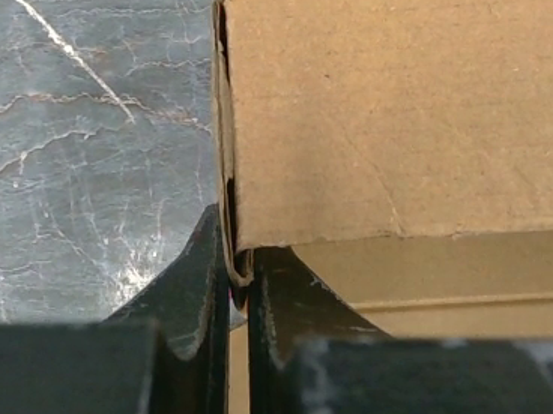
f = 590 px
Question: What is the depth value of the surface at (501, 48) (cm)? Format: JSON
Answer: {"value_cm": 9.7}

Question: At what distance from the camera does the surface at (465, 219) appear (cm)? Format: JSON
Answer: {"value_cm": 9.3}

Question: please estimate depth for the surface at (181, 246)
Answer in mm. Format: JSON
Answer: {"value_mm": 192}

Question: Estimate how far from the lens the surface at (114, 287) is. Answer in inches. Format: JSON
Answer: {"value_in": 7.5}

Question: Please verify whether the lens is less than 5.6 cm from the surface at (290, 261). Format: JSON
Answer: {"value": false}

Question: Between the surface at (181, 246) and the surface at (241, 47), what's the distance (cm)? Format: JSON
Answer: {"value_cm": 10.5}

